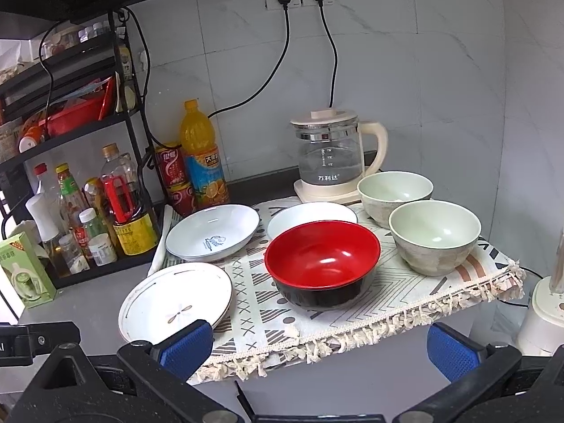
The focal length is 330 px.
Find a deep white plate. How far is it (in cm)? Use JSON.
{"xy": [212, 232], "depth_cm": 71.0}
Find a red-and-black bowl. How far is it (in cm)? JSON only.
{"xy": [321, 259], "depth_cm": 54.7}
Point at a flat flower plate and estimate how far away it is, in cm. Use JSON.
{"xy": [176, 302], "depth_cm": 52.2}
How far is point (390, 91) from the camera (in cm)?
86.4
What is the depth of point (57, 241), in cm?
58.6
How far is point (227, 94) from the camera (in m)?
0.735
